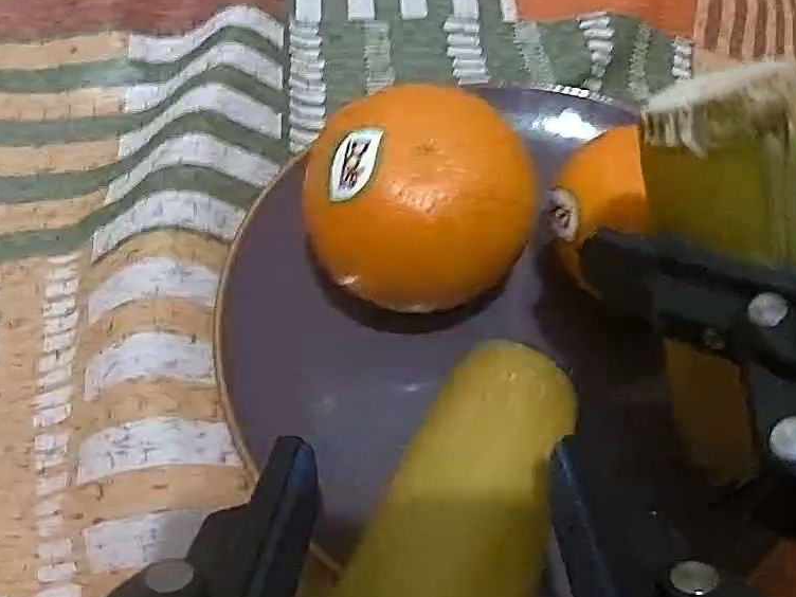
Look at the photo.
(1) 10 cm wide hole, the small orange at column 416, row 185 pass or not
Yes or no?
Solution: yes
